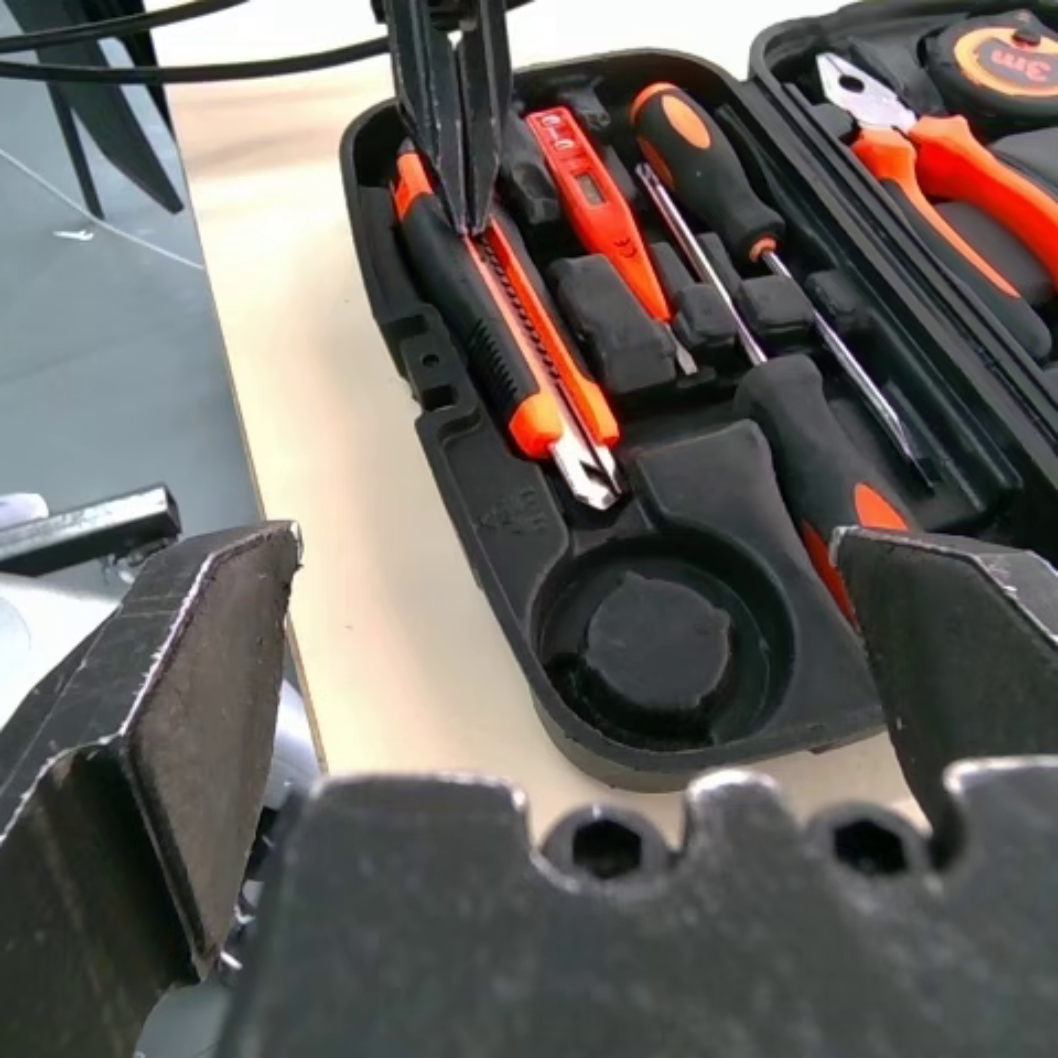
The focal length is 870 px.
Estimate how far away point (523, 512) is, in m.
0.210
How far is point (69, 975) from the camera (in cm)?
5.8
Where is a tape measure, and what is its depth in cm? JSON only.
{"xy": [1001, 71], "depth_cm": 30.0}
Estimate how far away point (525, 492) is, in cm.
21.4
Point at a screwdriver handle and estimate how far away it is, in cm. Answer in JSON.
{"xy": [684, 144], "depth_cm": 28.4}
